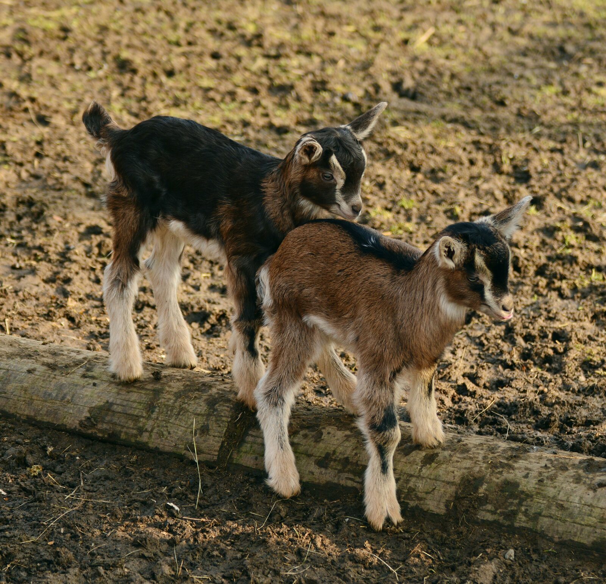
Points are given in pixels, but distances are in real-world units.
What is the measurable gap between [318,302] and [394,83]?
43.1ft

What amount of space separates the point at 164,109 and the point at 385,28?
7.04 metres

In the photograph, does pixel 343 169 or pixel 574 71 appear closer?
pixel 343 169

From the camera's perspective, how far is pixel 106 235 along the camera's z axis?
1630 centimetres

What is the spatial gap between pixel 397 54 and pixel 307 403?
14.3 meters

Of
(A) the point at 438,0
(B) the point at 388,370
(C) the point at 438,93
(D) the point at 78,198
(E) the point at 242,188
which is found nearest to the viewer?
(B) the point at 388,370

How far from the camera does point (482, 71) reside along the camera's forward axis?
2431 centimetres

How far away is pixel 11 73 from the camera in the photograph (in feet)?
70.4

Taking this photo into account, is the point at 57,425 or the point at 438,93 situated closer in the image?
the point at 57,425

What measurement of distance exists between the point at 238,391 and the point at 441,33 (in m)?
16.7

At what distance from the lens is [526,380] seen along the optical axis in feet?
41.1

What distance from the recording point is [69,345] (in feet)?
41.9

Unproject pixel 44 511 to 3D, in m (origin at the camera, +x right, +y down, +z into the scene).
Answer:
(-1.55, 1.32, 9.51)

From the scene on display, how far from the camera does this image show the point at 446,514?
30.8 ft

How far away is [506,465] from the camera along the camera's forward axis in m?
9.38

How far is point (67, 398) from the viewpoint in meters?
11.0

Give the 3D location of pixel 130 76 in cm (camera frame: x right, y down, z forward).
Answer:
(-239, -298, 2192)

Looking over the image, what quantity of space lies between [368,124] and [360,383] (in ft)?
8.96

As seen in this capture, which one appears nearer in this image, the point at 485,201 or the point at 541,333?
the point at 541,333

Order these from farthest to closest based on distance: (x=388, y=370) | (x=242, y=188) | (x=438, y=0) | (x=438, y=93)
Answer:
(x=438, y=0) → (x=438, y=93) → (x=242, y=188) → (x=388, y=370)

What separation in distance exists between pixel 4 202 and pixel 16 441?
258 inches

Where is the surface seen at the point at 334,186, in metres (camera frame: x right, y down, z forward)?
(0.22, -0.73, 10.94)

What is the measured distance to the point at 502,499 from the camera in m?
9.16
